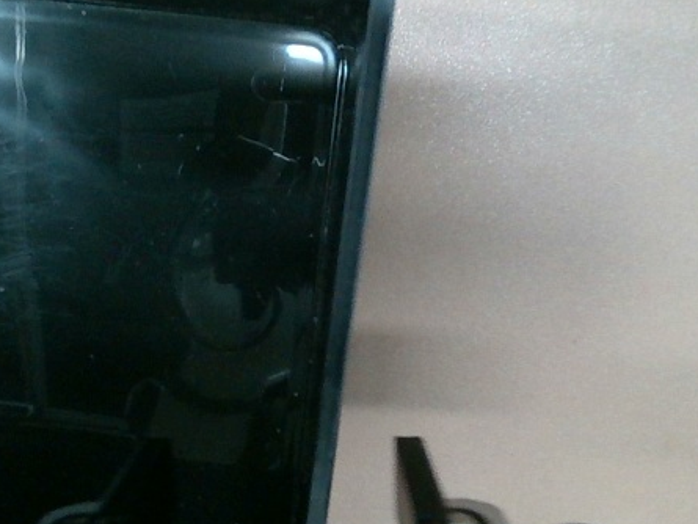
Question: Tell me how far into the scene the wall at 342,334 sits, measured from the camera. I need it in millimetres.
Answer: ~114 millimeters

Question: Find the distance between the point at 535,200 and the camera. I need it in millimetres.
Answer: ~199 millimeters

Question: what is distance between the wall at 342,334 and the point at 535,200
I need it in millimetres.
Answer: ~111 millimeters

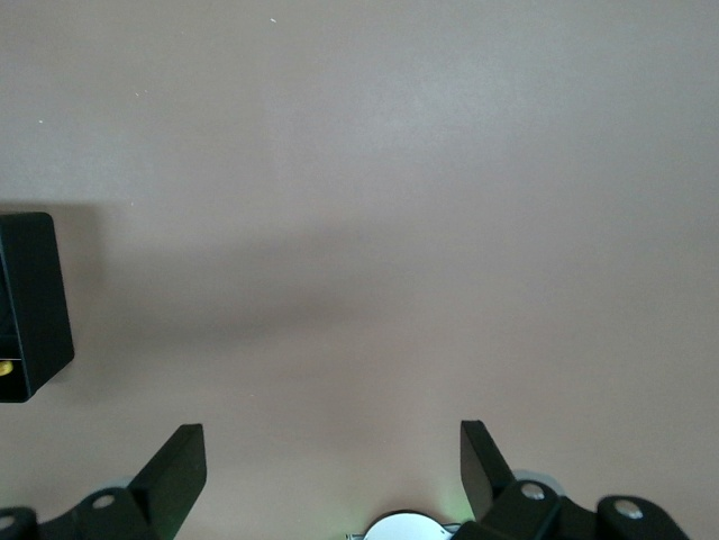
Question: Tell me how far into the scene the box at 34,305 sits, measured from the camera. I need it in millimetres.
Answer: ~549 millimeters

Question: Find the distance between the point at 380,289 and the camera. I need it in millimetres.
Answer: ~614 millimeters

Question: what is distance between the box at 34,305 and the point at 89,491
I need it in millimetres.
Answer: ~364 millimeters

